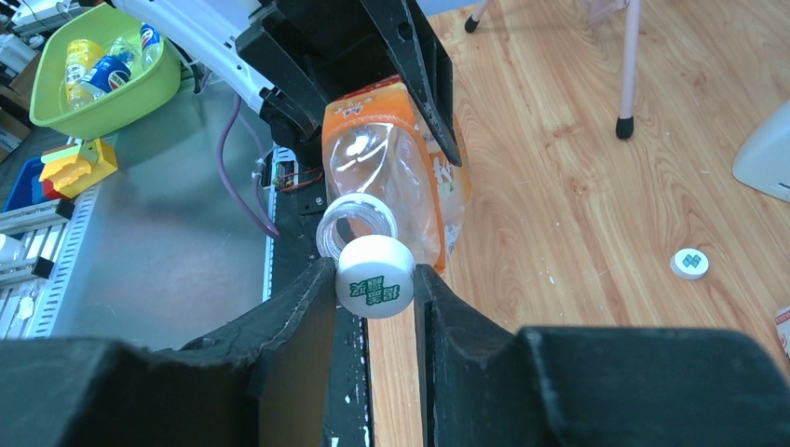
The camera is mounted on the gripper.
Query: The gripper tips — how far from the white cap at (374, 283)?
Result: Around 0.5 inches to the white cap at (374, 283).
